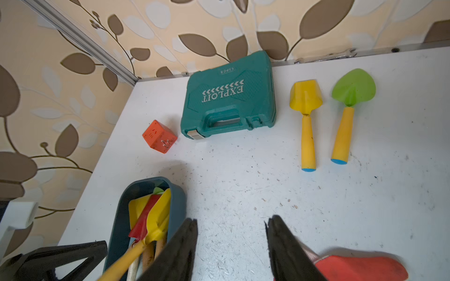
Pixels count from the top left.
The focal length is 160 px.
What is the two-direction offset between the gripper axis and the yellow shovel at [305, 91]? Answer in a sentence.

Relative to where the gripper currently aims, the yellow shovel at [305, 91] lies 16.7 cm to the right and 1.7 cm up.

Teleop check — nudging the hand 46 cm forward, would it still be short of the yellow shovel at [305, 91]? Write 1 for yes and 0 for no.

0

